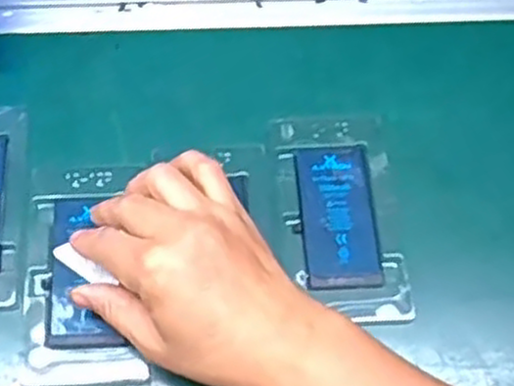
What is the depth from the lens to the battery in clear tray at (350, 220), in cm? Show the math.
Opposite edges: (323, 116), (360, 325)
Real span across the view ≈ 12.8 cm
Span in pixels = √((360 - 323)² + (325 - 116)²) = 212 px
Focal length ≈ 740 px
Distance = focal length · real span / span in pixels = 740 · 12.8 / 212 = 44.7 cm
